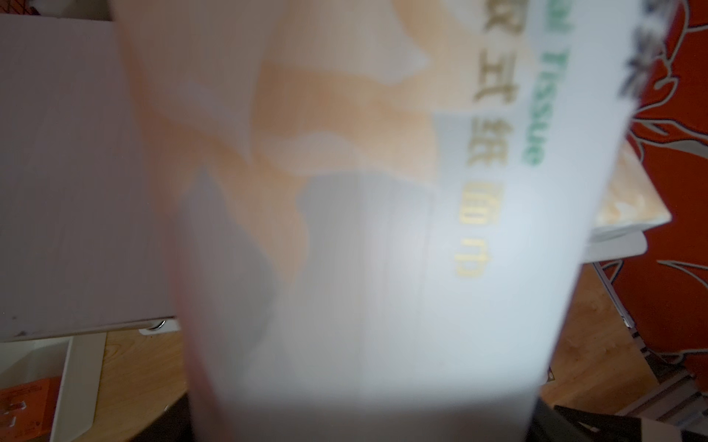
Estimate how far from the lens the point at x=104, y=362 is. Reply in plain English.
The camera sees the point at x=104, y=362 at a depth of 15.0 in.
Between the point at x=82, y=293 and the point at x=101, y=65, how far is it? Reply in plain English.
Measured in 3D, the distance from the point at x=101, y=65 to the point at x=82, y=293 is 5.5 in.
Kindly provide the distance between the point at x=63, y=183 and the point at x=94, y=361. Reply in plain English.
Taking depth into account, the point at x=63, y=183 and the point at x=94, y=361 are 15.4 in apart.
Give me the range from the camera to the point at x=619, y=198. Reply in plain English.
Measured from the camera, the point at x=619, y=198 is 5.1 in away.
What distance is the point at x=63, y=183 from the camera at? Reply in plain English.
Seen from the camera, the point at x=63, y=183 lies at a depth of 5.3 in.
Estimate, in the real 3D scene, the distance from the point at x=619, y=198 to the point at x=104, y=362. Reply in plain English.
A string stretched from the point at x=619, y=198 to the point at x=104, y=362 would measure 24.6 in.
